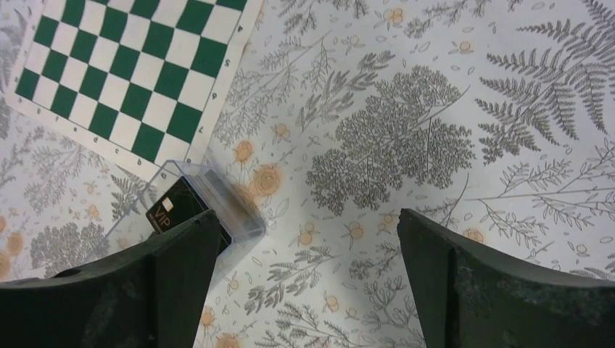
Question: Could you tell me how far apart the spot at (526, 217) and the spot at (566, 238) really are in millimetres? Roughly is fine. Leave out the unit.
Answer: 30

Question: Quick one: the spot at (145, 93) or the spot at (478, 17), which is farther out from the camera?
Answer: spot at (145, 93)

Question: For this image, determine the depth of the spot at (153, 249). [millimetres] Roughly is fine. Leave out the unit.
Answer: 95

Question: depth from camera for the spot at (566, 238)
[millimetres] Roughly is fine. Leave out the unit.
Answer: 232

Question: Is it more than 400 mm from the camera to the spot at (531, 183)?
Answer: no

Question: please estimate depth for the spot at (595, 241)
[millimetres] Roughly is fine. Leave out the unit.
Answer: 226

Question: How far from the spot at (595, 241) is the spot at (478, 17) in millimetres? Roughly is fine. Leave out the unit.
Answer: 195

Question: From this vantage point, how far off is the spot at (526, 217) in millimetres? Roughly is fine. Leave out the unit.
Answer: 240

